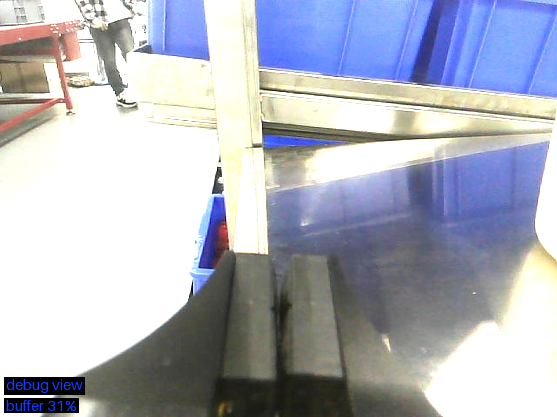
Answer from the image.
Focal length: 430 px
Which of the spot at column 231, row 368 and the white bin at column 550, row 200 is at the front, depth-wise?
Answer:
The spot at column 231, row 368
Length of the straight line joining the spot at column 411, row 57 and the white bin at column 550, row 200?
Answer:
Around 41.1 cm
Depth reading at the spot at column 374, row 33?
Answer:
Around 69.4 cm
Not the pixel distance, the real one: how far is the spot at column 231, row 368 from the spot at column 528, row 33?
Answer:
Around 74.2 cm
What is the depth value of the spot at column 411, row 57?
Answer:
Around 71.3 cm
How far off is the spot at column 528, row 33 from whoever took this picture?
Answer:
Around 64.3 cm
